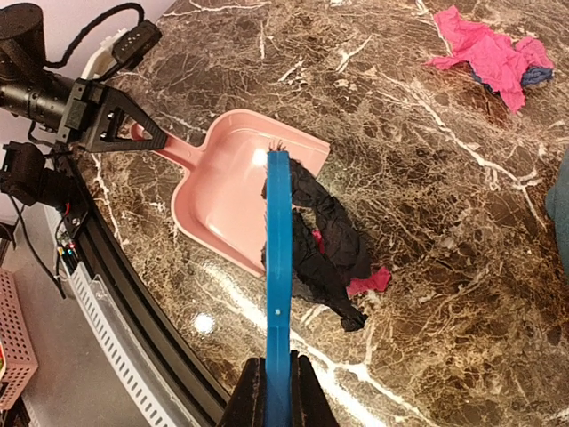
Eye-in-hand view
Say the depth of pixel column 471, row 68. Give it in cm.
About 25.5 centimeters.
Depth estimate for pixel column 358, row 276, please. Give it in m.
About 0.246 meters.
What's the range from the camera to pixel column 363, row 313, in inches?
About 9.6 inches.
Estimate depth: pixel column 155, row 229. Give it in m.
About 0.362 meters.
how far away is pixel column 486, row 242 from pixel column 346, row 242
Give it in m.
About 0.125 meters.
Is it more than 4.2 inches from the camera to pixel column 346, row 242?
Yes.
